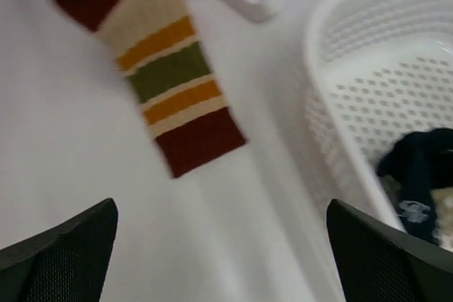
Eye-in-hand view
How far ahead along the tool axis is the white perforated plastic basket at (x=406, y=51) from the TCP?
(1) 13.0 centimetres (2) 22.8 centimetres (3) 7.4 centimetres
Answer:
(2)
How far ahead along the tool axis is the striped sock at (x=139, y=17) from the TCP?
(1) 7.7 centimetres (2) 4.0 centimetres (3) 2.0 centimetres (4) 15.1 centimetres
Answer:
(4)
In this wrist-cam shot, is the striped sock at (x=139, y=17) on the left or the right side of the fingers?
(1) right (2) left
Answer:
(2)
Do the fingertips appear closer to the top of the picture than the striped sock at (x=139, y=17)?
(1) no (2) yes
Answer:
(1)
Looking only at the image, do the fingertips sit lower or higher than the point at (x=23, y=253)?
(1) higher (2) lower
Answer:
(1)
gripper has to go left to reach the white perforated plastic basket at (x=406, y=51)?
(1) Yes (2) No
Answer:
(2)
